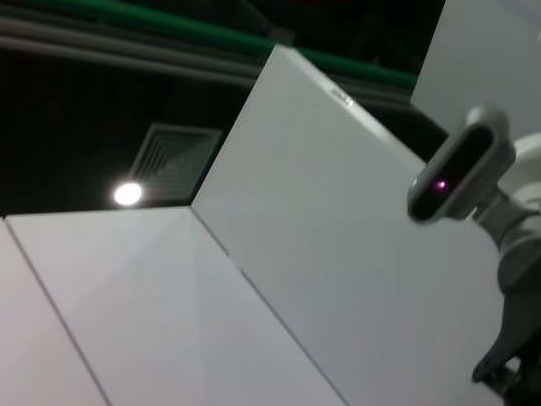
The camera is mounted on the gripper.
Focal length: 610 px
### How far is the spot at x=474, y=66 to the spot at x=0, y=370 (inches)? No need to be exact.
44 in or so.

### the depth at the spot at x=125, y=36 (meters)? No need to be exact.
2.20 m or so.

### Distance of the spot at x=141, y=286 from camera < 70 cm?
No

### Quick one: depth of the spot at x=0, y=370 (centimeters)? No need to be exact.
Around 76 cm.

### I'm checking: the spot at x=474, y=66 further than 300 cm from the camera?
No

